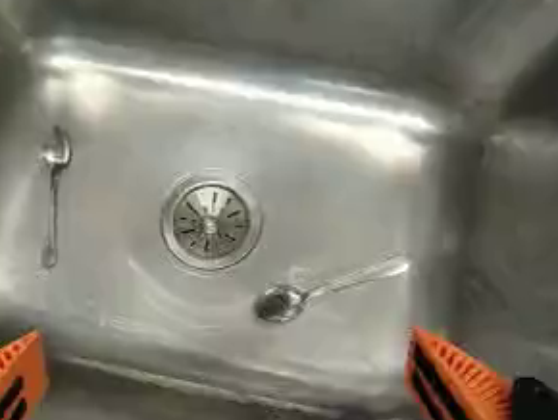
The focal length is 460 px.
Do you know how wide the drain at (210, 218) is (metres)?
0.105 m
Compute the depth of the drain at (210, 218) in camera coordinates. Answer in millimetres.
506 mm
